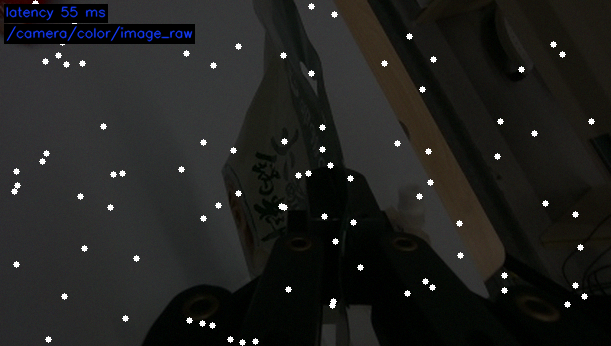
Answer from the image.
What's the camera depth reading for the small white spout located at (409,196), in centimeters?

21.7

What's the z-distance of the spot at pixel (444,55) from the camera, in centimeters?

150.3

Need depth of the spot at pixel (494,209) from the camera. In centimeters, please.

133.3

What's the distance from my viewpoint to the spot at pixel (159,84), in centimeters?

33.7

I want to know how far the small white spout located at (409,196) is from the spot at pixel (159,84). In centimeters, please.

28.2

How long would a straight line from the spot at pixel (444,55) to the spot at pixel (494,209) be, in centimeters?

75.7

